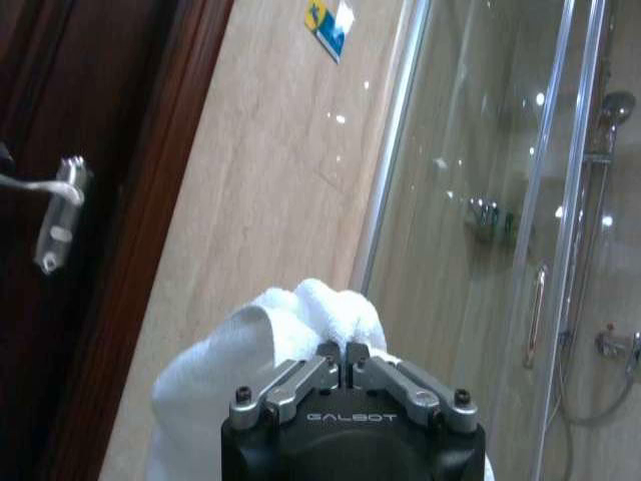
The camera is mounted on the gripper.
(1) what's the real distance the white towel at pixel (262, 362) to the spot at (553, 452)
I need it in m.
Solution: 1.380
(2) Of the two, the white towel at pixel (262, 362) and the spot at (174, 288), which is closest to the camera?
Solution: white towel at pixel (262, 362)
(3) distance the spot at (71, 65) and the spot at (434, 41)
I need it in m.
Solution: 0.916
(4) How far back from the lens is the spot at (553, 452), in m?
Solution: 1.153
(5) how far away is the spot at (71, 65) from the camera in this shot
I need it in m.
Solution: 0.509
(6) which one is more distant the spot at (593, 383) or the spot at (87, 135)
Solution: spot at (593, 383)
